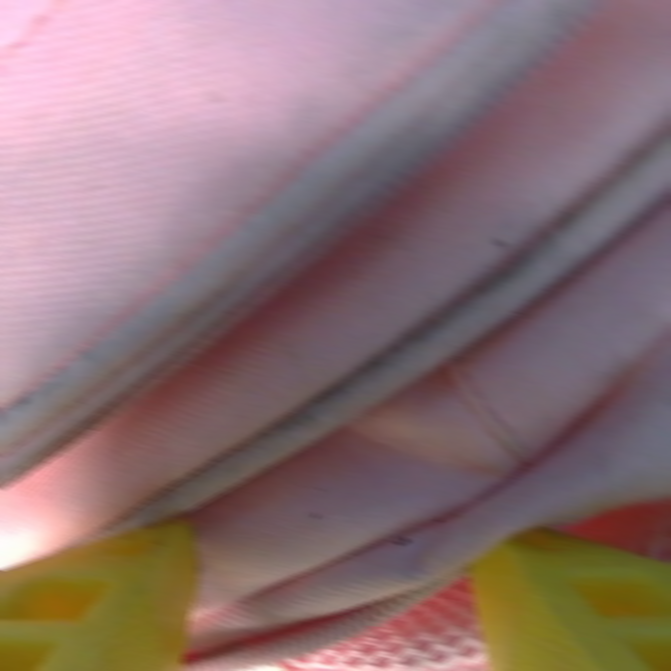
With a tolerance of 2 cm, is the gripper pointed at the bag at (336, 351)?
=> No.
